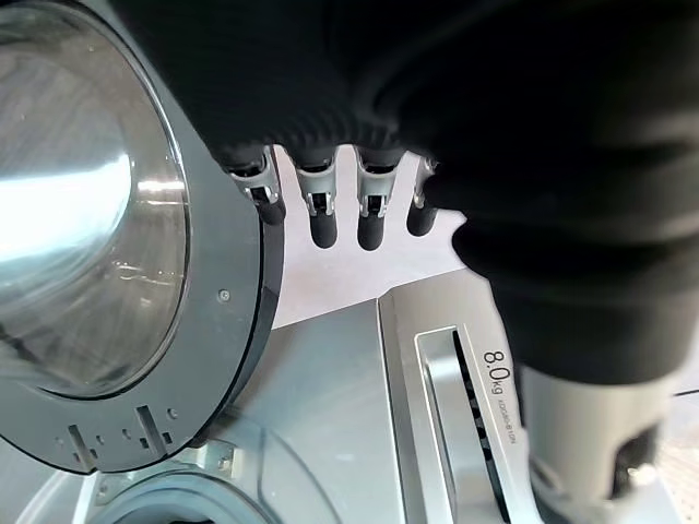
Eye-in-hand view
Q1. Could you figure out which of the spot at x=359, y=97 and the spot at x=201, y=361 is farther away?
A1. the spot at x=201, y=361

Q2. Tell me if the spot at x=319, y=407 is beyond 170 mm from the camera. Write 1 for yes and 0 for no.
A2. 1

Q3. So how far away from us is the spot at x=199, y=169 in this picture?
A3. ~239 mm

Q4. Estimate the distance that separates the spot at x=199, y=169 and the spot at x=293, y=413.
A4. ~201 mm

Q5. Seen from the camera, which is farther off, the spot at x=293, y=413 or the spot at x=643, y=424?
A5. the spot at x=293, y=413

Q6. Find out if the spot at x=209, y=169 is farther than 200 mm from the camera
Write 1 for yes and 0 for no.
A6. 1

